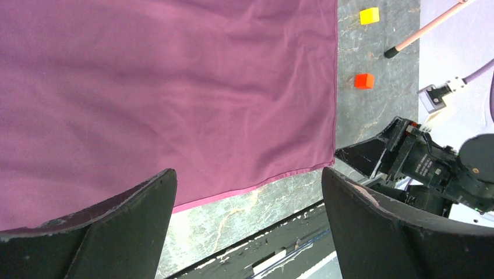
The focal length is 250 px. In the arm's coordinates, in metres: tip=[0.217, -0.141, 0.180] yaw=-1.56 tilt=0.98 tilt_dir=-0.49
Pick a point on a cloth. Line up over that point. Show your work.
Cloth: at (151, 85)
Spot straight below the gripper: (161, 148)
Error right in the image ≈ -0.009 m
Error up in the image ≈ 0.071 m
Image right, in the arm's axes = (cos(yaw), sin(yaw)) = (cos(-1.56), sin(-1.56)) = (0.011, -1.000)
Image up, in the arm's axes = (-sin(yaw), cos(yaw)) = (1.000, 0.011)
Move = error right × image right + error up × image up = -0.009 × (0.011, -1.000) + 0.071 × (1.000, 0.011) = (0.071, 0.010) m
Target = tip + move = (0.217, -0.141) + (0.071, 0.010) = (0.288, -0.131) m
Length of the move = √(0.071² + 0.010²) = 0.072 m
Lined up before the move (within 0.02 m)? 0.072 ≥ 0.02, so no
